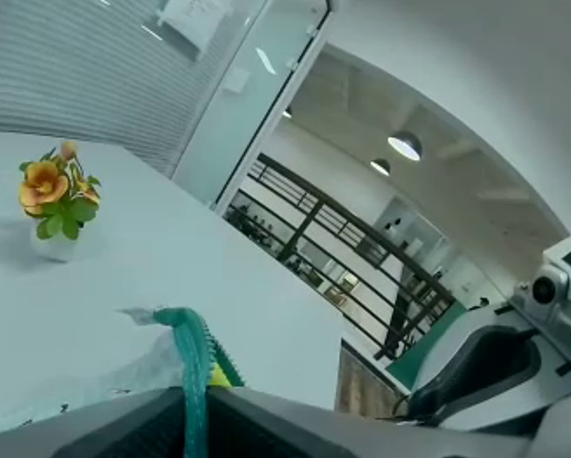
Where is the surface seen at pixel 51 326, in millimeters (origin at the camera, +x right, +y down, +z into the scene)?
(-234, 99, 186)

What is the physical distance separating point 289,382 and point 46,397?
13.20 inches

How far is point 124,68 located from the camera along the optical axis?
72.7cm

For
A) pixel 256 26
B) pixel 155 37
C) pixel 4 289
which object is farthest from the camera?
pixel 256 26

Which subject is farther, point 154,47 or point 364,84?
point 364,84

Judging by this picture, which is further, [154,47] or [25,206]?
[154,47]

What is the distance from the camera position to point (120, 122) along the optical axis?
84.3 centimetres

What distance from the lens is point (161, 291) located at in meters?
0.354

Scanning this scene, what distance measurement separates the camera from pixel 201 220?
0.708 m

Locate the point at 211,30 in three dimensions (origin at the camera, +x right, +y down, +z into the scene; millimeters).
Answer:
(-251, -862, 985)

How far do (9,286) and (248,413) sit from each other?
0.994 feet

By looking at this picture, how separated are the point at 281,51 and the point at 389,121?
10.044ft

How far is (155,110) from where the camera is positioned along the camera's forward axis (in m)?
0.988

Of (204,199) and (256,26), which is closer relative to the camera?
(256,26)

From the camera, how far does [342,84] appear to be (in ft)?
14.361

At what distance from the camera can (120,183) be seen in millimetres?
586

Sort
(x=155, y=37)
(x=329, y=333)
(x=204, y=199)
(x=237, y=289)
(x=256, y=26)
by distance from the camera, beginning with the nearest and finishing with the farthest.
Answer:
(x=237, y=289) → (x=329, y=333) → (x=155, y=37) → (x=256, y=26) → (x=204, y=199)

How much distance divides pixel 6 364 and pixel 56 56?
2.627ft

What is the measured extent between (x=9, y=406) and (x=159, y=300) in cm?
24.1

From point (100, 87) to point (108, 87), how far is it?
0.036 meters

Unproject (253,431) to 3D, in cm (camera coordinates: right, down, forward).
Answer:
(-0.6, 6.4, 7.1)

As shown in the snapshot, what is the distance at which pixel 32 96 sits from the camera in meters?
0.471

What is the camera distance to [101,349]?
0.691 feet
